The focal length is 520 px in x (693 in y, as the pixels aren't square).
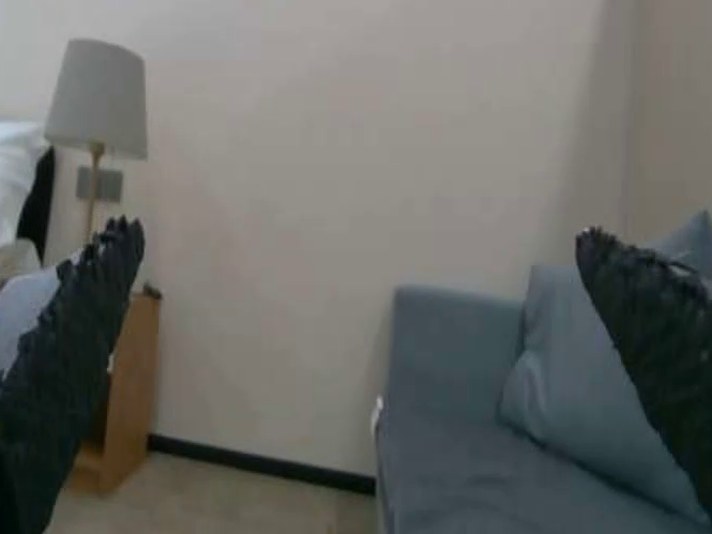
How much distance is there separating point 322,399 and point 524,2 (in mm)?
1270

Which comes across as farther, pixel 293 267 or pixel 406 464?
pixel 293 267

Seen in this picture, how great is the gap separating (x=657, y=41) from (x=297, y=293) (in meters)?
1.327

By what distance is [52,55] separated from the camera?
73.21 inches

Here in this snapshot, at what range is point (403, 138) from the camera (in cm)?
187.0

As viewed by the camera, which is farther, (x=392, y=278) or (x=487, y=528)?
(x=392, y=278)

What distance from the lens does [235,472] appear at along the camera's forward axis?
183.3cm

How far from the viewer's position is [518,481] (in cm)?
110.1

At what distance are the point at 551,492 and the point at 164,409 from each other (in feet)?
4.372

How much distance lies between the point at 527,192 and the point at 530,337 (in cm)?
43.8

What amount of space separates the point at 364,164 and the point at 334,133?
0.450ft

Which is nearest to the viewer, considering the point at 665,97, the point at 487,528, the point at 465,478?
the point at 487,528

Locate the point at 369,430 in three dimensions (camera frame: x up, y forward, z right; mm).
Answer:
(-432, 1869, 45)

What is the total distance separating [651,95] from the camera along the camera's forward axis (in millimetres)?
1729

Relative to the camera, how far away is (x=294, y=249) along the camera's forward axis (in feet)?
6.146

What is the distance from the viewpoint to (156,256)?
1.866 metres

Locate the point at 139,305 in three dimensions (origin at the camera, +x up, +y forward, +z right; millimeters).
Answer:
(-92, 1616, -690)

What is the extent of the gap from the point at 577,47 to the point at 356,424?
125.8cm

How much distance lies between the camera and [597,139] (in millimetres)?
1865

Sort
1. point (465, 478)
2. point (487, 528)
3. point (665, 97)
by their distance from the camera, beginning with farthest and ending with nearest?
point (665, 97) → point (465, 478) → point (487, 528)

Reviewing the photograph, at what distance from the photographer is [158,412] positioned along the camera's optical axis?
1854 millimetres

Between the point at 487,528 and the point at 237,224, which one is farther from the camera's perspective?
the point at 237,224

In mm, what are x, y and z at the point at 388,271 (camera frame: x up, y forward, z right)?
(-10, 1874, 110)
